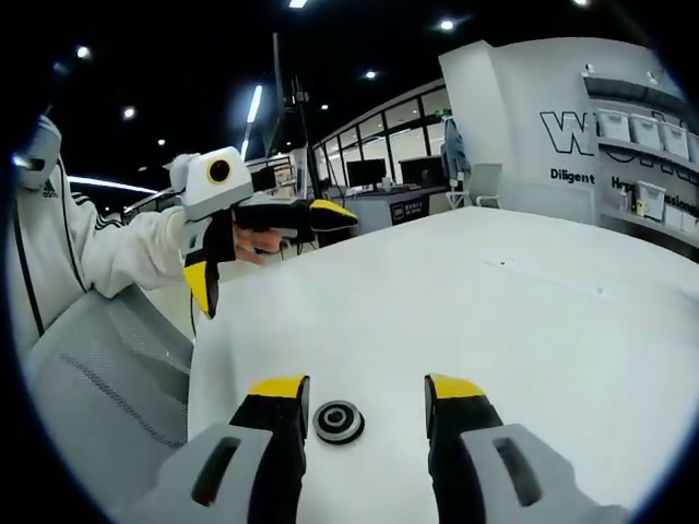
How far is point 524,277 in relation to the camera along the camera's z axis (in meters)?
0.34

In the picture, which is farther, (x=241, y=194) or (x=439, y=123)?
(x=439, y=123)

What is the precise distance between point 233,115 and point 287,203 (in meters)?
4.19

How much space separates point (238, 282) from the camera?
22.01 inches

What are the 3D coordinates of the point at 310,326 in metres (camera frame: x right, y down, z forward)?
(-0.076, 0.088, 0.330)

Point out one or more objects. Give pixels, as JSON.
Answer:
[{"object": "sleeve", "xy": [140, 251]}, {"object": "wall lettering", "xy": [583, 178]}]

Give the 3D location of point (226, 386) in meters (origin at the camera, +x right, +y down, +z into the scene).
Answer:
(-0.167, 0.147, 0.222)

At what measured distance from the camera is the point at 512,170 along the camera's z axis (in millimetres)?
1805

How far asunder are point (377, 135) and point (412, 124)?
956 millimetres

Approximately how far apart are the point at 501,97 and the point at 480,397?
106.31 inches

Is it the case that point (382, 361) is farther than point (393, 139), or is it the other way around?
point (393, 139)

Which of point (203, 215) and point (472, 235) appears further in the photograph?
point (472, 235)

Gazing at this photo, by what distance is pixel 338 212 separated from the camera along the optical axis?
21.7cm

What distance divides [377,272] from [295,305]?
0.589 feet

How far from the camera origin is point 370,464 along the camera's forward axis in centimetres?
13.1

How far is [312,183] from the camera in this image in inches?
33.55

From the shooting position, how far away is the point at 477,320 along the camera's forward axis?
0.903 ft

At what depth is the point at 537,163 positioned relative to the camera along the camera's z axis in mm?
1638
